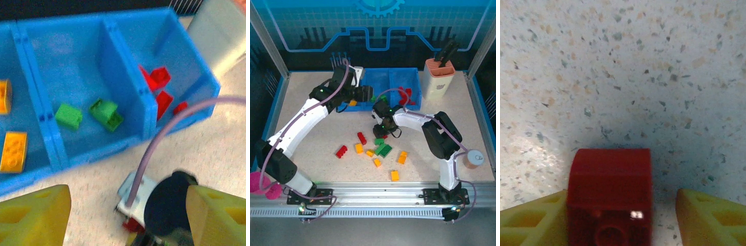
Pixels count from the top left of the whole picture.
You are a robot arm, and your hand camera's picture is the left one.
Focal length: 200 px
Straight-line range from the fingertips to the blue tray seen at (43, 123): 20.2 cm.
